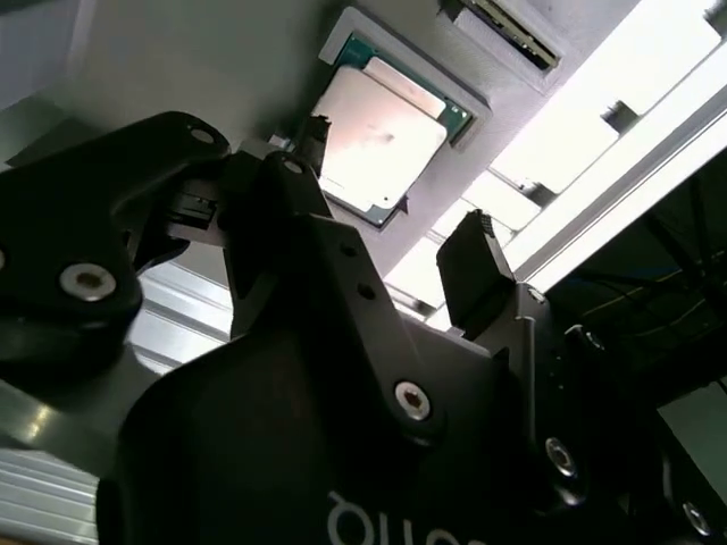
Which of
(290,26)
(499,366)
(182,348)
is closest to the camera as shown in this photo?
(499,366)

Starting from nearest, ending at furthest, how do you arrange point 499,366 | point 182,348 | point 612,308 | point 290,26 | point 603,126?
1. point 499,366
2. point 290,26
3. point 603,126
4. point 182,348
5. point 612,308

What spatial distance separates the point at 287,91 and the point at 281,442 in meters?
0.129

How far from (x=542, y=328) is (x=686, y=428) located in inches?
49.56

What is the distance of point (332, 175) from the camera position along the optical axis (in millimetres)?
163

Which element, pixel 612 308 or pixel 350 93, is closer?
pixel 350 93

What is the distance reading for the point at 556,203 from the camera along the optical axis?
19.0 centimetres

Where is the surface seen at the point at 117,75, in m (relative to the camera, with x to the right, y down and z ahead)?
(-0.085, -0.068, 0.155)

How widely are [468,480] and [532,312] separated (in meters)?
0.056

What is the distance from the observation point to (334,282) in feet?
0.269

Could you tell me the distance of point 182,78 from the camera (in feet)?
0.508

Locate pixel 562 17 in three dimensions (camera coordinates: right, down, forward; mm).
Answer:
(63, -79, 139)

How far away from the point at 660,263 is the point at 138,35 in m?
1.361

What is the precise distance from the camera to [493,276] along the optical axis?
131 millimetres

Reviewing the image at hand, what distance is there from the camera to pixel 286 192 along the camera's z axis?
0.103 meters

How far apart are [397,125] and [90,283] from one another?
0.369 feet

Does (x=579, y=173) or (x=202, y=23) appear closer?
(x=202, y=23)

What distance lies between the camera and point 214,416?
6.0 cm

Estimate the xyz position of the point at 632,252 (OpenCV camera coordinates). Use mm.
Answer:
(711, -48, 1172)

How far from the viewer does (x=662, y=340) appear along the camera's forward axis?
1394 millimetres

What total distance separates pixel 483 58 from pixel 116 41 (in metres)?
0.122

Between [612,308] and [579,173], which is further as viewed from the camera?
[612,308]

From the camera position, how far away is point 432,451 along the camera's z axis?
0.215 feet
